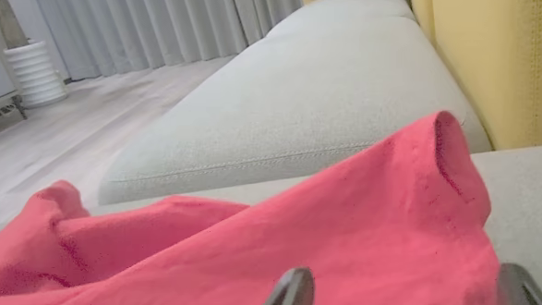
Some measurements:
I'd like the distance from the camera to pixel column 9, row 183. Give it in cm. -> 205cm
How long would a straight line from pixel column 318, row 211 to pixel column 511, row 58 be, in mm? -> 406mm
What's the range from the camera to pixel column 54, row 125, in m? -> 2.87m
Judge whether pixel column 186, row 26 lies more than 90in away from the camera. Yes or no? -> yes
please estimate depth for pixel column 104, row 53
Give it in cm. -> 412cm
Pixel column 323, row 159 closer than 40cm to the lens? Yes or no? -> no
